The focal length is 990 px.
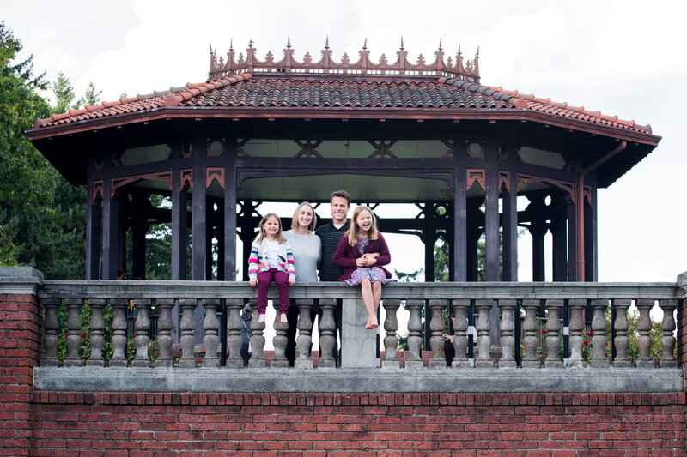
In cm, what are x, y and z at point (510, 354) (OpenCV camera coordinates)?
(170, 129, 1006)

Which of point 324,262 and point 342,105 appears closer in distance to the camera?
point 324,262

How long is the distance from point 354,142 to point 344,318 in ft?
26.3

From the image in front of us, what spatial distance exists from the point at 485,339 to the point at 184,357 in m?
3.05

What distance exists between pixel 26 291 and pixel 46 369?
0.81 meters

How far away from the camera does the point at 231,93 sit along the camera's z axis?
17047 mm

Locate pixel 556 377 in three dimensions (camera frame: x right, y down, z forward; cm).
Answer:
(214, 150, 991)

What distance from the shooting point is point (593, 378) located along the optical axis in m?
9.94

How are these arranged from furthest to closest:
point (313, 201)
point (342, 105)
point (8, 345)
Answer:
point (313, 201)
point (342, 105)
point (8, 345)

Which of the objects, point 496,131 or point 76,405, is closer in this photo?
point 76,405

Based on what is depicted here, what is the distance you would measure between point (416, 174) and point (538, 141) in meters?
2.26

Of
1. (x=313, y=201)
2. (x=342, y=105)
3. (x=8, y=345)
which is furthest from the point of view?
(x=313, y=201)

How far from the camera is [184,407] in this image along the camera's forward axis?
31.9 ft

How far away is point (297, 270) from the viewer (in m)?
10.2

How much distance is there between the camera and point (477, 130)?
16484mm

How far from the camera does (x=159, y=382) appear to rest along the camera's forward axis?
9.78m

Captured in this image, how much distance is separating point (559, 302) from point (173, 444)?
412 cm

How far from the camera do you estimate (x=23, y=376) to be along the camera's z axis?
31.7 ft

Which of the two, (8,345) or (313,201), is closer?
(8,345)

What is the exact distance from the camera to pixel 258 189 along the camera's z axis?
20.8m

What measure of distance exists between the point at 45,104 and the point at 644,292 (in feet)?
83.5

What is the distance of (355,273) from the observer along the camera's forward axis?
9.89 metres

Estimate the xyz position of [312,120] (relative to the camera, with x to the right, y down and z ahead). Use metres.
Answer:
(-0.50, -1.73, 15.80)
